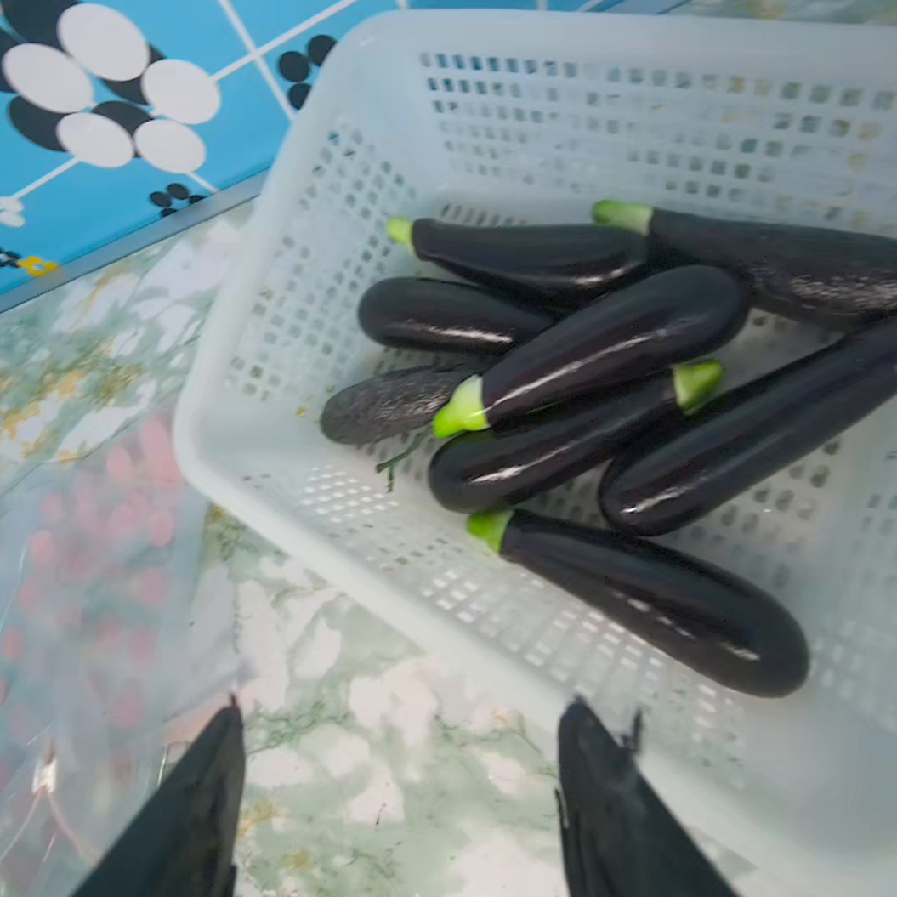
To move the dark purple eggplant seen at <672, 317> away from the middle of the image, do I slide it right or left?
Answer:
right
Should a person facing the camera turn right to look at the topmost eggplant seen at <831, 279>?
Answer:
no
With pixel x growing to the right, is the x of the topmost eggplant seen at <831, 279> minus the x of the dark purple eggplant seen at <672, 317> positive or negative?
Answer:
positive
